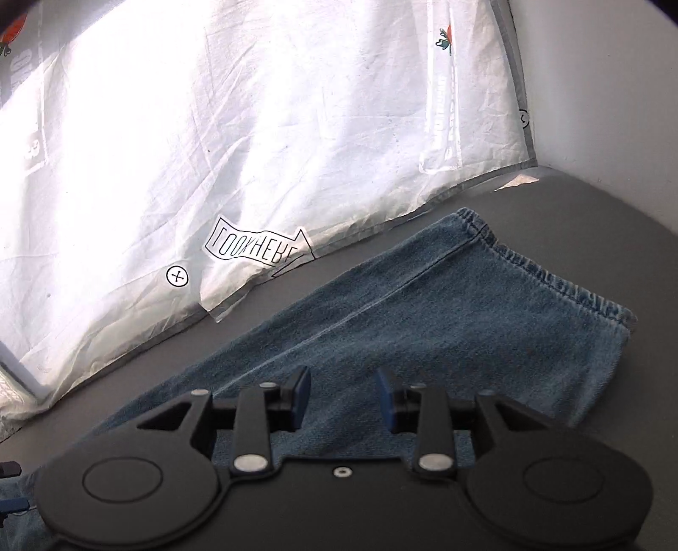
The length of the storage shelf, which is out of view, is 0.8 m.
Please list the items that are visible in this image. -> Denim garment, white plastic sheet or bag, dark grey surface, black gripper
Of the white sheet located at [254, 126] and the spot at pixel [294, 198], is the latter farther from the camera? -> Yep
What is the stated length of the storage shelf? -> The stated length of the storage shelf is 0.8 m.
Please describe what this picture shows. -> A black two-fingered gripper is positioned over a piece of blue denim clothing on a dark grey surface, with a white printed plastic sheet or bag behind it.
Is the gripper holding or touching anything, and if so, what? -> The gripper's jaws are open and do not appear to be holding anything.
